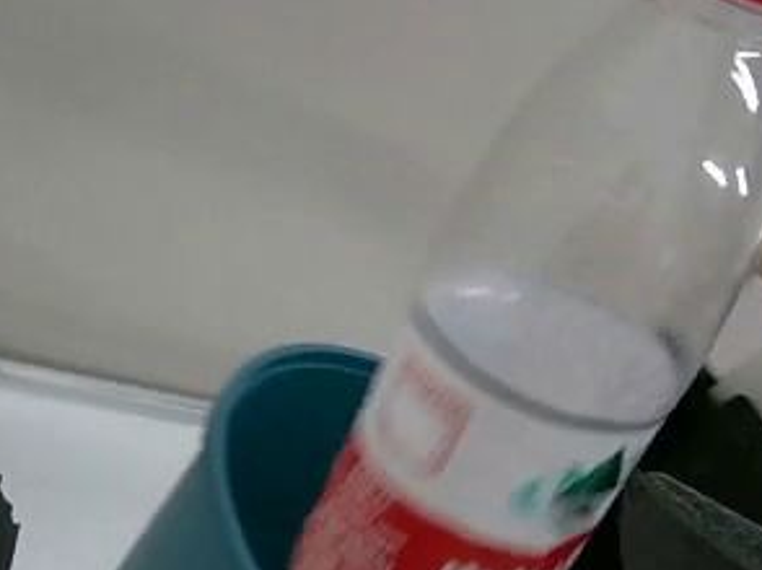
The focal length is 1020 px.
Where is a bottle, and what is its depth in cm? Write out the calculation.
Pixel: (589, 262)
Edges: (441, 238), (688, 381)
Apparent span = √((688 - 441)² + (381 - 238)²) = 285 px
Real span ≈ 6.4 cm
Depth = focal length × real span / apparent span = 1020 × 6.4 / 285 = 22.9 cm
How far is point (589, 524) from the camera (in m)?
0.244
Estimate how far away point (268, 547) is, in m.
0.592
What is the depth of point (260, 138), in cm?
73.6
